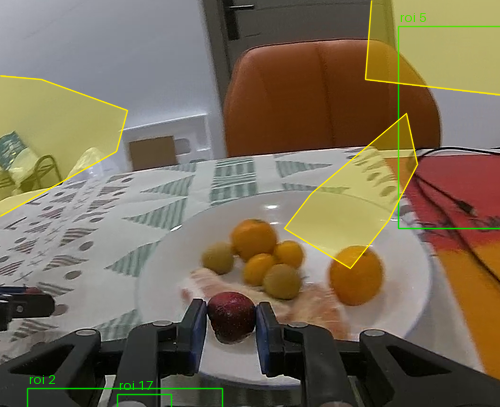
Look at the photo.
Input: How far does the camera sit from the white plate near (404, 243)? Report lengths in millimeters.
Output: The depth is 240 millimeters.
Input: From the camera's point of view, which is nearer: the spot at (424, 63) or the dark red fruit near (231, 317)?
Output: The dark red fruit near (231, 317) is closer to the camera.
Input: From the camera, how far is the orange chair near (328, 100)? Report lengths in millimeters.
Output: 753 millimeters from the camera.
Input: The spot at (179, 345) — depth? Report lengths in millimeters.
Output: About 91 millimeters from the camera.
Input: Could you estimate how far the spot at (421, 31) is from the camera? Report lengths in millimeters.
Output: The depth is 1195 millimeters.
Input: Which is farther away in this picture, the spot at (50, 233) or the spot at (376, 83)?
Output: The farther one is the spot at (376, 83).
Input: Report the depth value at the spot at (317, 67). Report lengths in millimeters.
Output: Approximately 740 millimeters.
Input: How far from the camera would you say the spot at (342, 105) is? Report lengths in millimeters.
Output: Looks like 749 millimeters.
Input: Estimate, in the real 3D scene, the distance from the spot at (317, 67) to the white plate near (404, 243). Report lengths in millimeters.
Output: About 601 millimeters.
